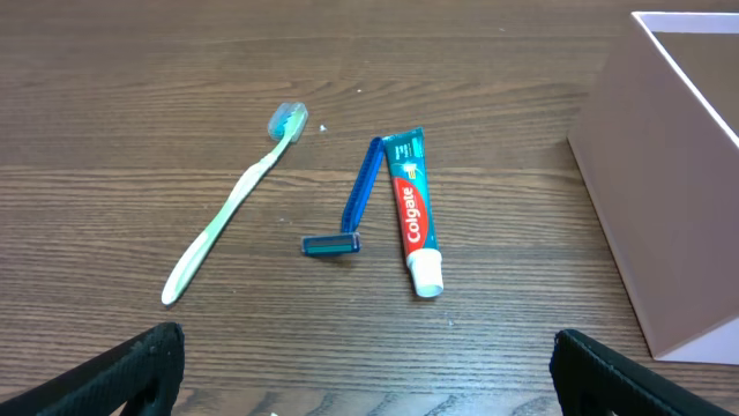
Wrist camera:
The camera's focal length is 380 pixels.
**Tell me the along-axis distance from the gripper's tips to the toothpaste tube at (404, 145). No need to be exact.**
For the fingertips to be even with the toothpaste tube at (404, 145), the arm must advance 8 inches.

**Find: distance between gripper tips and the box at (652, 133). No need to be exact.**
Measured at the fingertips, my distance to the box at (652, 133) is 8 inches.

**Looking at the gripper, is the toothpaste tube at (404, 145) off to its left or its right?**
Relative to the end effector, the toothpaste tube at (404, 145) falls on the right.

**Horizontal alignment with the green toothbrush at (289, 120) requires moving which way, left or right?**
Aligning the TCP with the green toothbrush at (289, 120) requires a shift to the left.

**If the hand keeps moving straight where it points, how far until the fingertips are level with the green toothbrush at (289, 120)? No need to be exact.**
Projected onto the approach axis, the distance from the fingertips to the green toothbrush at (289, 120) comes to 10 inches.

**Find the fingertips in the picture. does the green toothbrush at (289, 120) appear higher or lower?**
The green toothbrush at (289, 120) is higher in the picture.

